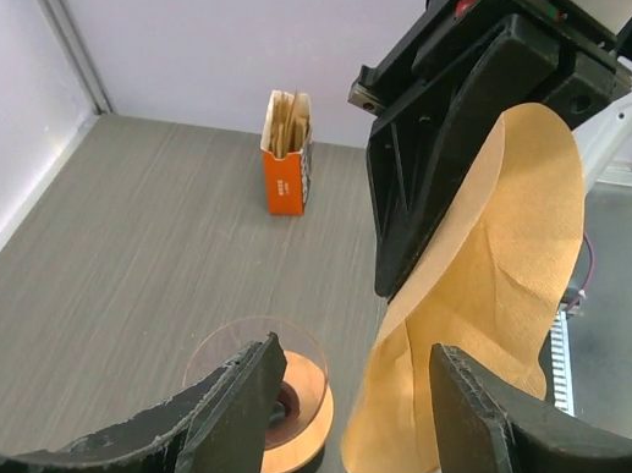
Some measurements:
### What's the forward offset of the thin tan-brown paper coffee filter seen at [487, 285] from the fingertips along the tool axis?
2.2 cm

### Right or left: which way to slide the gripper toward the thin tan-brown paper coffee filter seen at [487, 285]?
right

